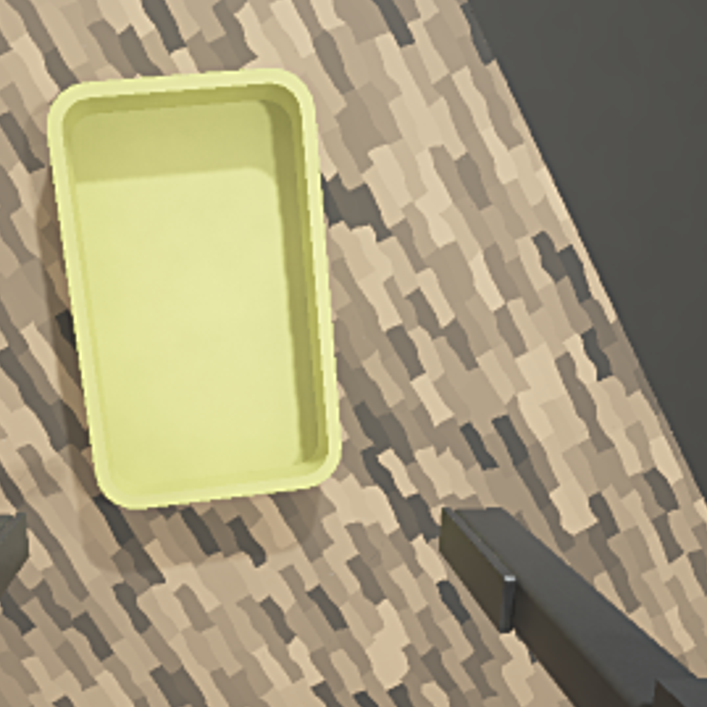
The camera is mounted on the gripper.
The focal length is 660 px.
Prompt: Out of the spot at 679,366 and the tray located at 198,282, which is closer in?
Response: The tray located at 198,282.

Prompt: Depth to the spot at 513,253, please.
Response: Around 0.428 meters.

Prompt: Judging by depth only, is the spot at 40,253 nearer to the viewer than the spot at 600,356? True or false?
Response: True.

Prompt: Which is closest to the camera between the spot at 466,450 and the spot at 88,600?
Response: The spot at 88,600.

Prompt: Tell me how far it is between the spot at 88,600 and the tray located at 198,282.
Response: Around 0.203 meters.

Prompt: Estimate the distance that separates the spot at 600,356 and the spot at 679,366.
Response: Around 0.901 meters.

